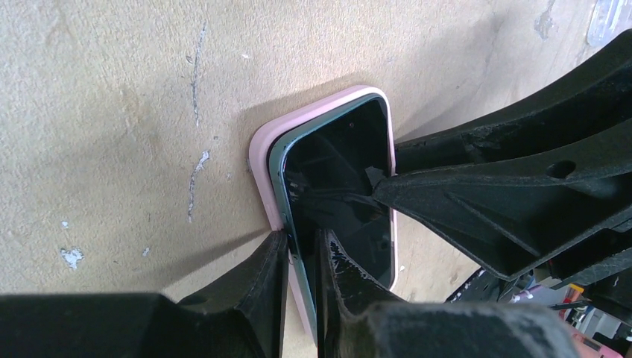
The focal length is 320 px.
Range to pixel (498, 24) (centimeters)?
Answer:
21.7 cm.
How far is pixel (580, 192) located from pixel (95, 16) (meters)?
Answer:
0.181 m.
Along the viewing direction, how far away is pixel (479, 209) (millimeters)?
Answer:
150 mm.
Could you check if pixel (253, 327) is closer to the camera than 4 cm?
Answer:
No.
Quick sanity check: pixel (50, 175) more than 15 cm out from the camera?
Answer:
No.
